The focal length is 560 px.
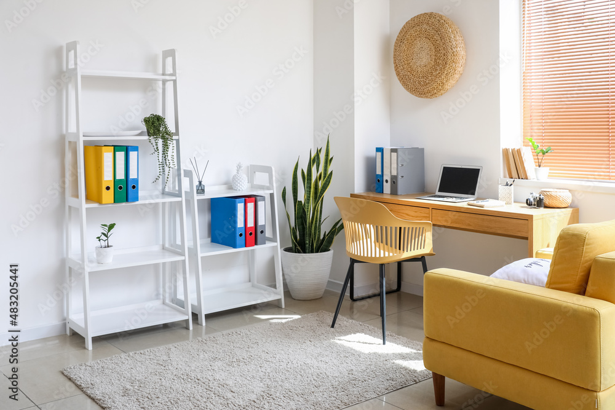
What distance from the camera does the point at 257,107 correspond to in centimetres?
402

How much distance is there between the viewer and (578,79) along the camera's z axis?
3414mm

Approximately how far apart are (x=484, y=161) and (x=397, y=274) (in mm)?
1088

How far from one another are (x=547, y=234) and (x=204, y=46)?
244cm

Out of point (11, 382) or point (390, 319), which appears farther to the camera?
point (390, 319)

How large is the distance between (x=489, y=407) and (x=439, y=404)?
21 centimetres

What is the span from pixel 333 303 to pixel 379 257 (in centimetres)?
89

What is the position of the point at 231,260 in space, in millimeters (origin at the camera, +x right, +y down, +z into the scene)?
(-544, 397, 3994)

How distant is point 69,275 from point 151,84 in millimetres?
1277

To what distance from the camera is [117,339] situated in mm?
3229

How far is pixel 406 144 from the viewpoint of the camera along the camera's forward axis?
4211 millimetres

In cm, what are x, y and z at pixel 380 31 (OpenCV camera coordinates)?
(55, -129, 416)

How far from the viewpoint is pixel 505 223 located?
10.1ft

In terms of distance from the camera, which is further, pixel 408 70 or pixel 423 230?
pixel 408 70

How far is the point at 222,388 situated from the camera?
101 inches

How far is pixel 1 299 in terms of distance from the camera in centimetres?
311

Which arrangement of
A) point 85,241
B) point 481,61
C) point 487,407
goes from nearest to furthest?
point 487,407 < point 85,241 < point 481,61

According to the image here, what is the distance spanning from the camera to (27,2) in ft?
10.1

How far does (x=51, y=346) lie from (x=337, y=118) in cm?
243

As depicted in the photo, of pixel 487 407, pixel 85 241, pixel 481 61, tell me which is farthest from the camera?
pixel 481 61

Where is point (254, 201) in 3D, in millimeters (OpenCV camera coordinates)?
(-352, -24, 3691)

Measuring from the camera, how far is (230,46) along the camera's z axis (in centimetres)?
385

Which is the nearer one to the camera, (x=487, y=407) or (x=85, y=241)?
(x=487, y=407)
